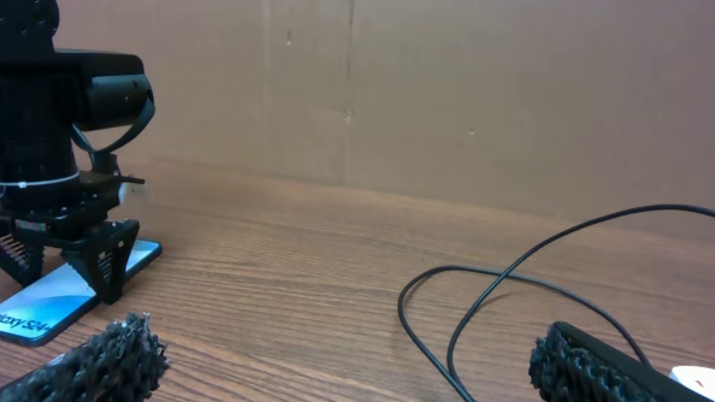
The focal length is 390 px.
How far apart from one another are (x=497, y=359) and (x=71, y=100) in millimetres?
419

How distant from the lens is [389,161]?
0.625m

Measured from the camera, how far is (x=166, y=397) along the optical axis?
285mm

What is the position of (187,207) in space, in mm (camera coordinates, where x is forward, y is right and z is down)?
(559, -245, 9)

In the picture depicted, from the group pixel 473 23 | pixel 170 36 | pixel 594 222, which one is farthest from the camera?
pixel 170 36

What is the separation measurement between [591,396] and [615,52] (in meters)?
0.557

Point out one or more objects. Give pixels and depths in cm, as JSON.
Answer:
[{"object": "plain brown wall", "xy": [456, 80], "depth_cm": 55.7}]

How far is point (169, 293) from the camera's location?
389mm

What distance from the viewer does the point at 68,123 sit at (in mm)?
326

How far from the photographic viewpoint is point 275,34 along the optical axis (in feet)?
1.949

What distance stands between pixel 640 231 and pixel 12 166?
73.4 cm

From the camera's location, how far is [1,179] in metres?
0.311

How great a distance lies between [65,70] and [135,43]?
40.8 centimetres

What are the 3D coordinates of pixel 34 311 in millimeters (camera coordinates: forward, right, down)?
(348, -292, 99)

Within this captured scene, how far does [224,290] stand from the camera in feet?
1.303

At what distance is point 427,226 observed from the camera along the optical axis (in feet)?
1.782

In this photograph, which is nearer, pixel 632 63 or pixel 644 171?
pixel 632 63
